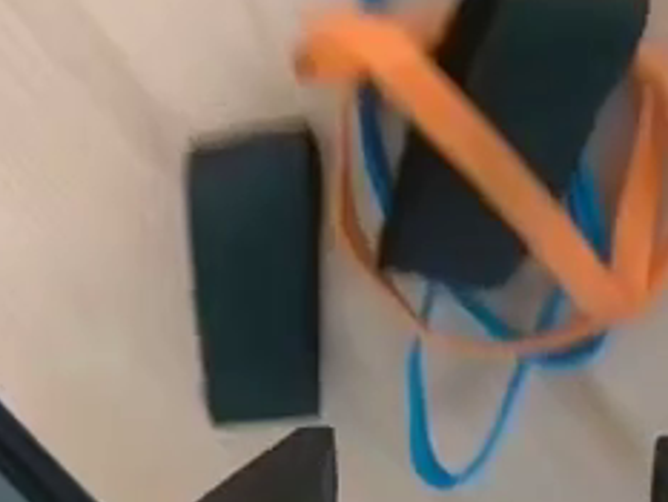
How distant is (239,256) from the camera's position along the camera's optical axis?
0.526 feet

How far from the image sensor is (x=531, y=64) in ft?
0.39

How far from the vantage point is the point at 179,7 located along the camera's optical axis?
6.48 inches

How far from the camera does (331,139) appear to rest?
16.3cm

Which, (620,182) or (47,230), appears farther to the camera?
(47,230)

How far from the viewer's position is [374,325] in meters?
0.18

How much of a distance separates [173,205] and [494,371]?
0.226 feet

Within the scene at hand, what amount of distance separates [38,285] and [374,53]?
116 mm

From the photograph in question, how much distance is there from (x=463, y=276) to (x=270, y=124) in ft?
0.16

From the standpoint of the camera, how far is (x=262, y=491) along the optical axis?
0.09m

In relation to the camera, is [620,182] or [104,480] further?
[104,480]

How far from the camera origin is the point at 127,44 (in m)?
0.17

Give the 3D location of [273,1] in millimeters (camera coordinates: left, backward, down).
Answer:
(9, -158, -41)

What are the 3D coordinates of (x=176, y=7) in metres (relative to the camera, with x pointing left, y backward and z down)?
(0.026, -0.165, -0.041)

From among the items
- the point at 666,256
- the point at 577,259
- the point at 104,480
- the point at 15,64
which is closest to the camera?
the point at 577,259

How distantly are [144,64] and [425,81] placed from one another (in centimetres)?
7.3

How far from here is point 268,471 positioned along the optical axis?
0.295ft

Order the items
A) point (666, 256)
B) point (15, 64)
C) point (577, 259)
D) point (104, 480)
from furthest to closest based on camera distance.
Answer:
point (104, 480) > point (15, 64) > point (666, 256) > point (577, 259)

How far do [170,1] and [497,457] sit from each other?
0.10 m

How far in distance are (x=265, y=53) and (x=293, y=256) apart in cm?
3.5

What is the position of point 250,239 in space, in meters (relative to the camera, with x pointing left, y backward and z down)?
(0.014, -0.159, -0.002)

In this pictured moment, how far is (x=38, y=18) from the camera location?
17.6cm

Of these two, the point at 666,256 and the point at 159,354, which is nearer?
the point at 666,256
